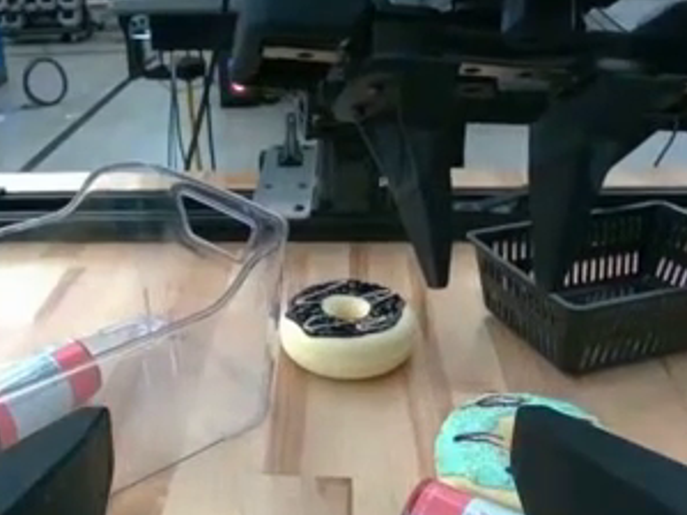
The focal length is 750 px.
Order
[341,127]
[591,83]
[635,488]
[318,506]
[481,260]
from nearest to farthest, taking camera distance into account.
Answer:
1. [635,488]
2. [591,83]
3. [318,506]
4. [481,260]
5. [341,127]

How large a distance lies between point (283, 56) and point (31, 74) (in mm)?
5162

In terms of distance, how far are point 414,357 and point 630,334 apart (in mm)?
119

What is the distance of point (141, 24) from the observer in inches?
38.67

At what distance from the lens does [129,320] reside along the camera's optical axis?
0.49m

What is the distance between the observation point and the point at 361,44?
0.836 feet

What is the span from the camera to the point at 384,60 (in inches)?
9.95

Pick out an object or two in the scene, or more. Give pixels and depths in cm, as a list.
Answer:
- chocolate-topped doughnut [345, 327]: 43.4 cm

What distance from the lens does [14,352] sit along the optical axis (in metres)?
0.46

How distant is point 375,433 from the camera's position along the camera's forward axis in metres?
0.39

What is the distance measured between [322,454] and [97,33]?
19.198 feet

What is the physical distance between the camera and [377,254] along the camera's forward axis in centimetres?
59.3

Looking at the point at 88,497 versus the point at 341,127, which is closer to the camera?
the point at 88,497

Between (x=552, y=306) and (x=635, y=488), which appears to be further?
(x=552, y=306)

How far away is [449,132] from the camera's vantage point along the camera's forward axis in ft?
0.86

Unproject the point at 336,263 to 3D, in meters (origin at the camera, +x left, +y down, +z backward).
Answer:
(0.007, 0.005, -0.575)

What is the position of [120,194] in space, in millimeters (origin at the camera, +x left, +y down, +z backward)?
(200, -57, -650)

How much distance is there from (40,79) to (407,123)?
17.219 ft
